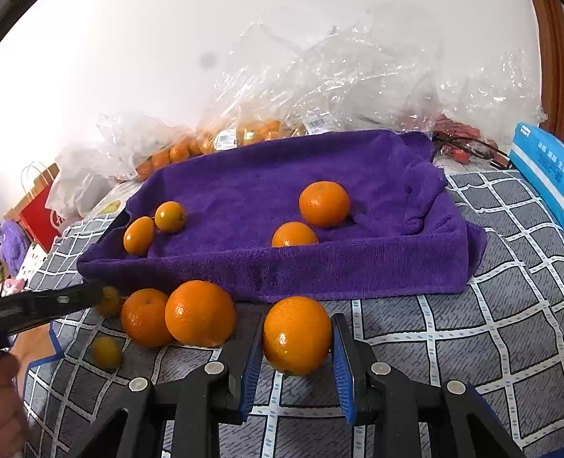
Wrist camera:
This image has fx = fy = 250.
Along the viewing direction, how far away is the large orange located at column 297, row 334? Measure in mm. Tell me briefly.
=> It's 93 millimeters away.
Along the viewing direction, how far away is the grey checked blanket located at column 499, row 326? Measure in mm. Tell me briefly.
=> It's 99 millimeters away.
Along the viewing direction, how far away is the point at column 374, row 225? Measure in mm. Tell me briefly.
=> It's 188 millimeters away.
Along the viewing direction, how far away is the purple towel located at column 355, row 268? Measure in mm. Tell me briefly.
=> It's 139 millimeters away.
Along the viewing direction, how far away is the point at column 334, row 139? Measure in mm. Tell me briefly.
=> It's 294 millimeters away.
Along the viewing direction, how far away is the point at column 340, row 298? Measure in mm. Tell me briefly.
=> It's 149 millimeters away.
